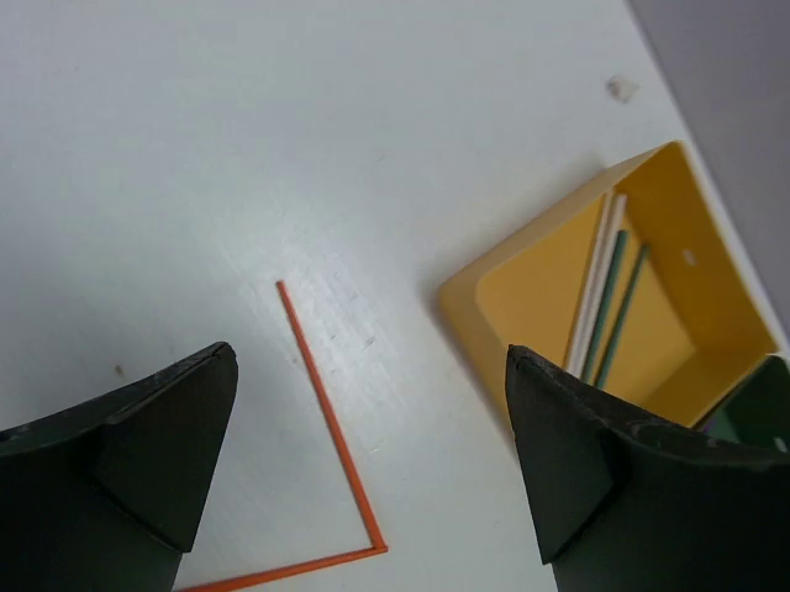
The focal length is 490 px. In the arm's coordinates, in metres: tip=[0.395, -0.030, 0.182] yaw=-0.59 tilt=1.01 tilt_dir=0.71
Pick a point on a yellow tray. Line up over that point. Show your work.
Yellow tray: at (695, 336)
Spot straight below the gripper: (275, 345)
Gap right in the image ≈ 0.356 m
Gap up in the image ≈ 0.006 m
Image right, in the arm's axes = (cos(yaw), sin(yaw)) = (cos(-0.59), sin(-0.59)) = (0.831, -0.556)
Image up, in the arm's axes = (-sin(yaw), cos(yaw)) = (0.556, 0.831)
Move = gap right × image right + gap up × image up = 0.356 × (0.831, -0.556) + 0.006 × (0.556, 0.831) = (0.299, -0.193) m
Target = tip + move = (0.395, -0.030) + (0.299, -0.193) = (0.694, -0.223) m
Length of the move = √(0.299² + (-0.193)²) = 0.356 m
Lined up already (within 0.02 m)? 0.356 ≥ 0.02, so no
